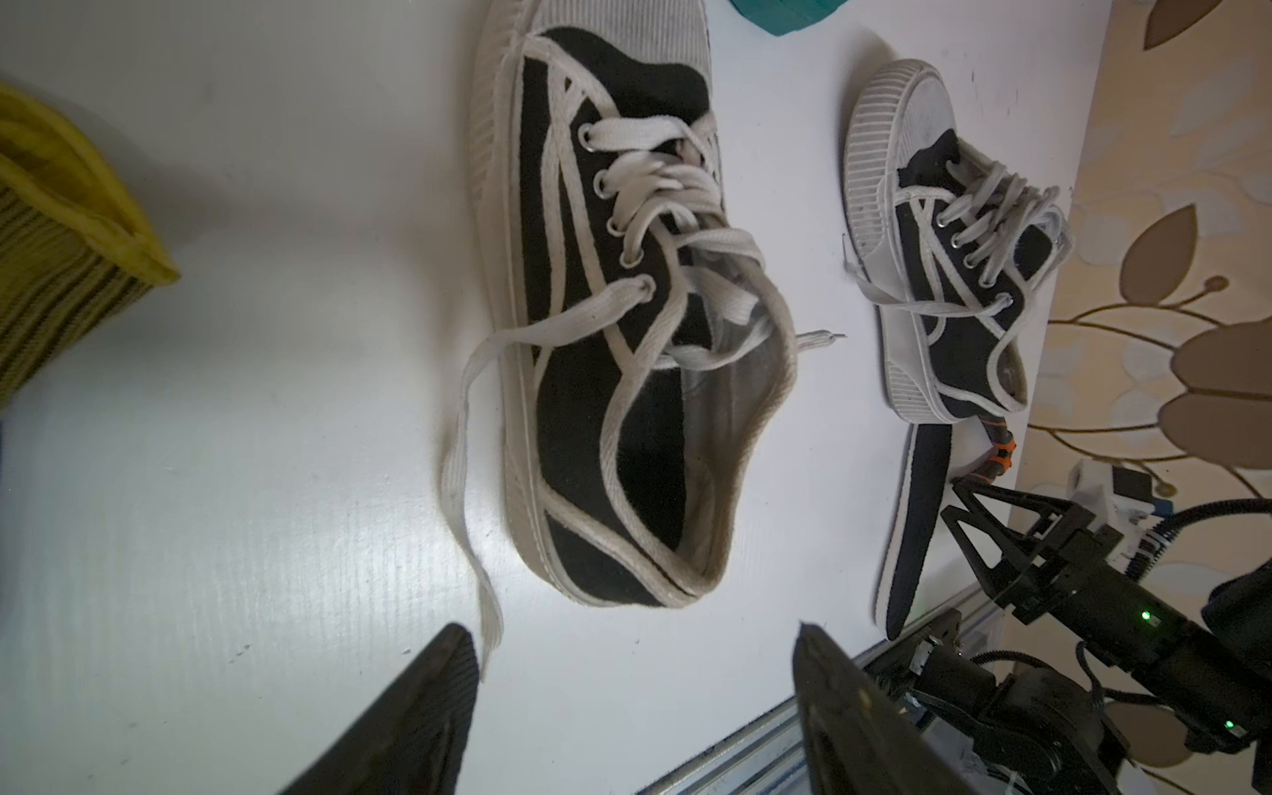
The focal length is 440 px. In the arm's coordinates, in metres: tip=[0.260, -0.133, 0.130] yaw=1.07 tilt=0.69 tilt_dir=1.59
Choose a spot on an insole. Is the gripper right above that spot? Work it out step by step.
Insole: at (915, 516)
Where the gripper would land: (474, 490)
Gap right in the picture ≈ 0.391 m
Gap up in the picture ≈ -0.100 m
Picture right, in the arm's axes = (cos(yaw), sin(yaw)) = (cos(1.07), sin(1.07)) = (0.480, 0.877)
Picture up, in the arm's axes = (-sin(yaw), cos(yaw)) = (-0.877, 0.480)
Move = gap right * picture right + gap up * picture up = 0.391 * (0.480, 0.877) + (-0.100) * (-0.877, 0.480) = (0.275, 0.295) m
Goal = tip + move = (0.260, -0.133) + (0.275, 0.295) = (0.535, 0.162) m
Length of the move = sqrt(0.275^2 + 0.295^2) = 0.403 m
Lined up (within 0.02 m)? 0.403 >= 0.02, so no
